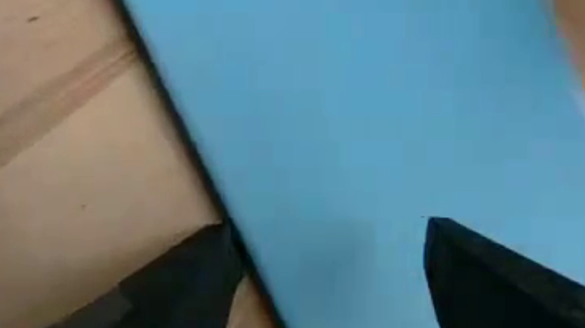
camera-to-spot at pixel x=281, y=324 distance (inches) ... 4.3
the spot at pixel x=372, y=322 observed depth (inches) ... 4.8
the spot at pixel x=353, y=26-the spot at pixel x=148, y=308 closer to camera ... spot at pixel x=148, y=308
the spot at pixel x=92, y=141 distance from viewpoint (inches) ... 3.5
